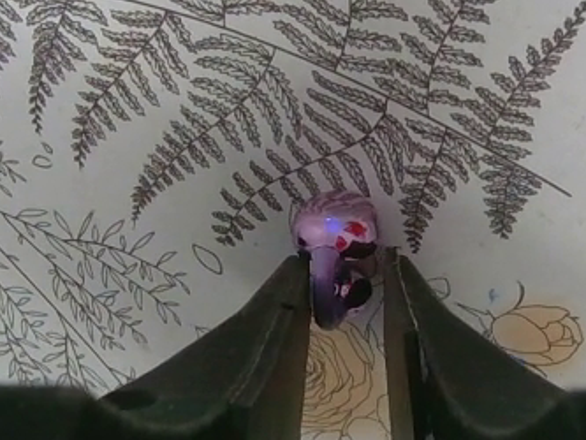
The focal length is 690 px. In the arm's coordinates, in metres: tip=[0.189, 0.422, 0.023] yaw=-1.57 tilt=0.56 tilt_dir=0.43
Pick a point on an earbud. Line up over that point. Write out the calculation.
Earbud: at (335, 224)
Where the gripper would land: (346, 272)
Error right in the picture ≈ -0.002 m
Error up in the picture ≈ 0.012 m
Picture right, in the arm's axes = (cos(yaw), sin(yaw)) = (cos(-1.57), sin(-1.57)) = (0.001, -1.000)
Picture up, in the arm's axes = (-sin(yaw), cos(yaw)) = (1.000, 0.001)
Move = error right * picture right + error up * picture up = -0.002 * (0.001, -1.000) + 0.012 * (1.000, 0.001) = (0.012, 0.002) m
New position = tip + move = (0.189, 0.422) + (0.012, 0.002) = (0.201, 0.424) m
Distance to move = sqrt(0.012^2 + 0.002^2) = 0.012 m
Lined up already (within 0.02 m)? 0.012 < 0.02, so yes
